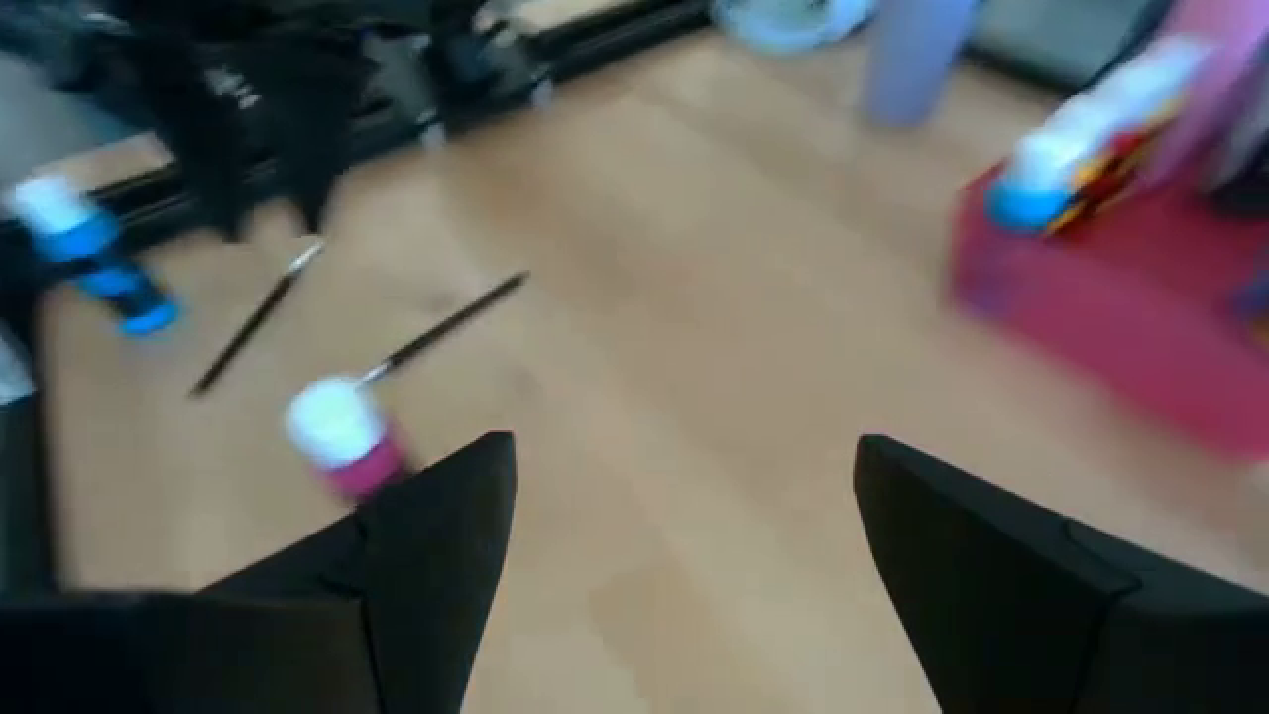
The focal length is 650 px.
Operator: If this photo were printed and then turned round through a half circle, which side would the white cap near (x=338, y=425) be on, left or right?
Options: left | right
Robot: right
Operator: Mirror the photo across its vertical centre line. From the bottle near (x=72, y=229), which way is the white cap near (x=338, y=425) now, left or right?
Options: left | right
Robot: left
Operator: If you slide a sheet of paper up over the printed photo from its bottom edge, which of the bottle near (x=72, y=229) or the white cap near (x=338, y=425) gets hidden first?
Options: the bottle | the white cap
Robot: the white cap
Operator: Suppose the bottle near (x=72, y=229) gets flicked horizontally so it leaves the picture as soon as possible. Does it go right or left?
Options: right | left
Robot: left
